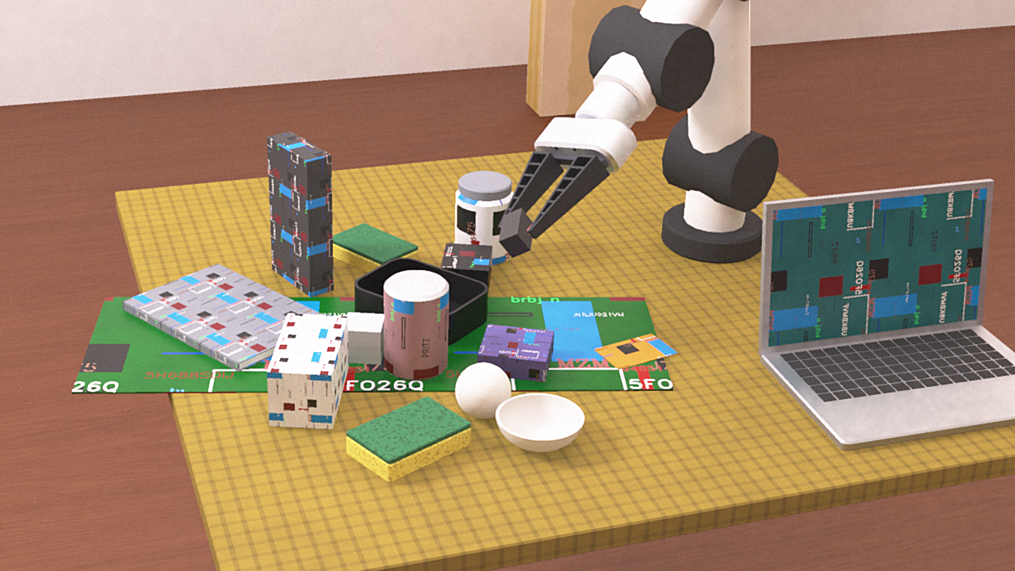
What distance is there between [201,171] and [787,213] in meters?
2.474

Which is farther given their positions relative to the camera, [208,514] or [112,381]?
[112,381]

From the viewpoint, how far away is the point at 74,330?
3206mm

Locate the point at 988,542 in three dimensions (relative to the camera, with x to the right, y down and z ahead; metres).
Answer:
(0.832, 0.445, 2.649)

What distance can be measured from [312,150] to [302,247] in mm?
126

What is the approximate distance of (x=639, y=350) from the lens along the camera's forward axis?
184.5 cm

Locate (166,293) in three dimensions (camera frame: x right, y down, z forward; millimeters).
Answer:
(-425, 9, 1913)

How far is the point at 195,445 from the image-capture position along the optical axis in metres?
1.634

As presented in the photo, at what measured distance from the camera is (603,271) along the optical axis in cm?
204.0

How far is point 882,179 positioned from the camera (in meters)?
4.093

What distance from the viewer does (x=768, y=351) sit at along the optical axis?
1.831m

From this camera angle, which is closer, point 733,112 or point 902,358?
point 902,358

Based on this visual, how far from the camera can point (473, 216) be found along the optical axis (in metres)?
2.002

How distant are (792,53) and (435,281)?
11.531ft

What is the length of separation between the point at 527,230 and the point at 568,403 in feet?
0.744

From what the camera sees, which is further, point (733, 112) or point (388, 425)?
point (733, 112)

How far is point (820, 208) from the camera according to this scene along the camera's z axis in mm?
1796

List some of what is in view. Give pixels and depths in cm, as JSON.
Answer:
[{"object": "laptop", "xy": [885, 313], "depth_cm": 186.6}, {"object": "book", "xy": [219, 315], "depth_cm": 186.6}]
